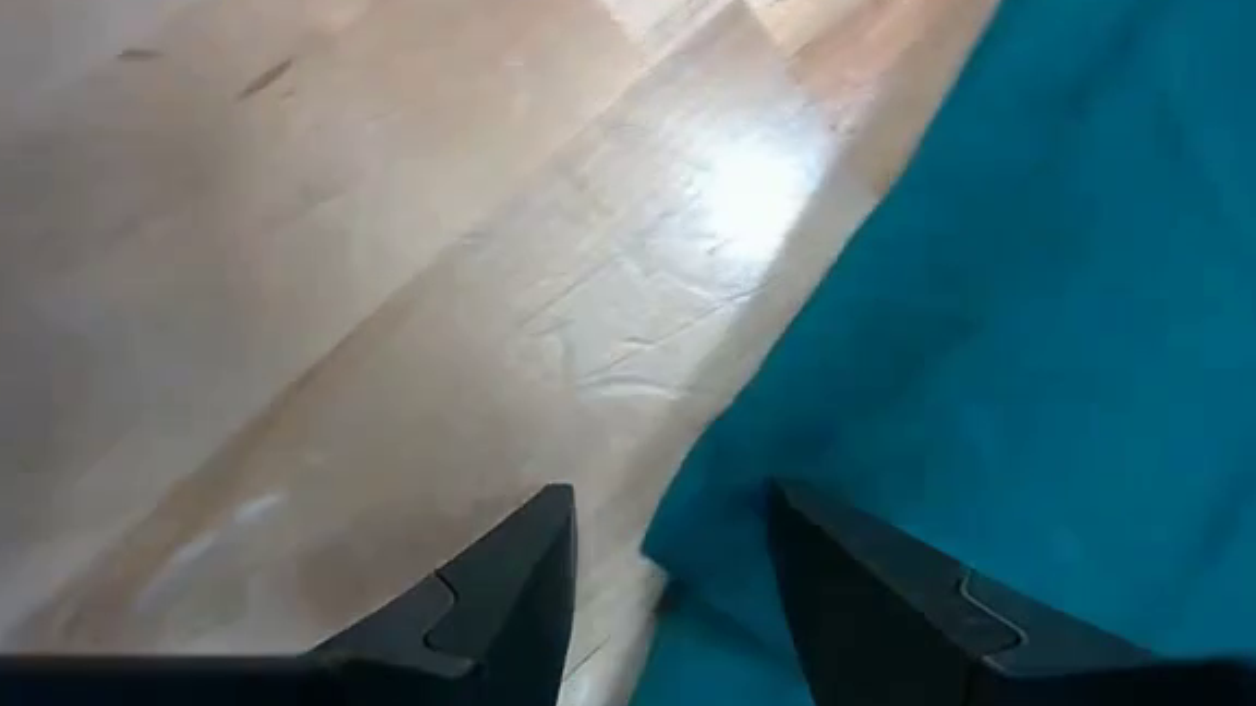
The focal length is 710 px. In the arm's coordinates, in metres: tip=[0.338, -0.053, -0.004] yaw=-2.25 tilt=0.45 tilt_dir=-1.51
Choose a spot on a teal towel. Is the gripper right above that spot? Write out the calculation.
Teal towel: pixel (1030, 384)
Where the gripper would land: (674, 502)
Gap right in the image ~ 0.071 m
Gap up in the image ~ 0.017 m
Image right, in the arm's axes = (cos(yaw), sin(yaw)) = (cos(-2.25), sin(-2.25)) = (-0.628, -0.778)
Image up, in the arm's axes = (-sin(yaw), cos(yaw)) = (0.778, -0.628)
Move = gap right * image right + gap up * image up = 0.071 * (-0.628, -0.778) + 0.017 * (0.778, -0.628) = (-0.031, -0.066) m
Goal = tip + move = (0.338, -0.053) + (-0.031, -0.066) = (0.307, -0.119) m
Length of the move = sqrt((-0.031)**2 + (-0.066)**2) = 0.073 m
Lined up (within 0.02 m)? 0.073 >= 0.02, so no
